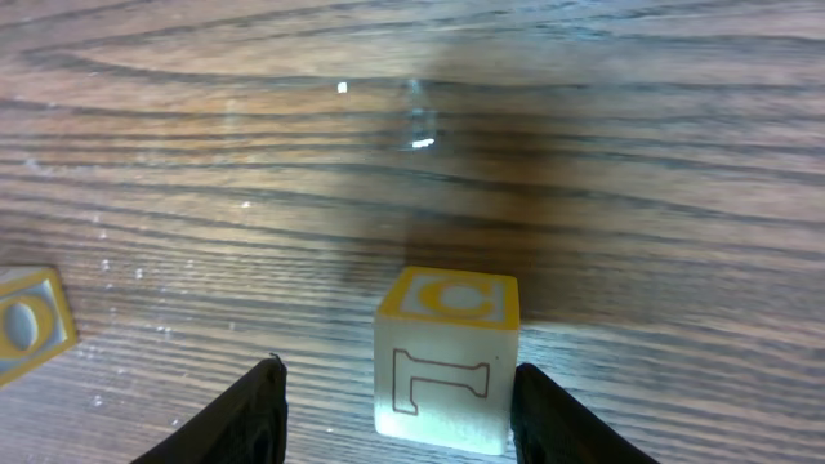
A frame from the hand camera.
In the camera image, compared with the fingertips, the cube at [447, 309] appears higher.
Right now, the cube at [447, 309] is 0.8in from the gripper tips.
